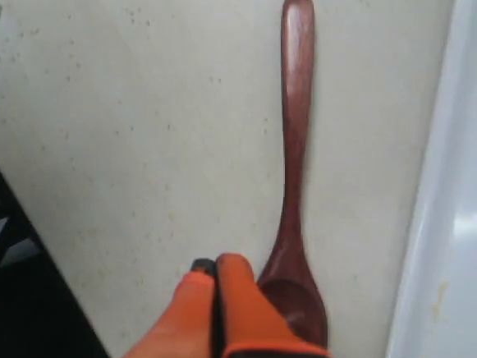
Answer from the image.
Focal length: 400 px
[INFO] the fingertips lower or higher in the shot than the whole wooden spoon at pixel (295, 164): lower
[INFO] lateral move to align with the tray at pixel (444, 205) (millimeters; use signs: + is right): 104
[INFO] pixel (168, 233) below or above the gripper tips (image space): above
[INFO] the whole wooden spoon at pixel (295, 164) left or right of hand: right
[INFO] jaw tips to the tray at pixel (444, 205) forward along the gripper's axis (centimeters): 6.7
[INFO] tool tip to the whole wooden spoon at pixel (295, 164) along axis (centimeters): 8.5
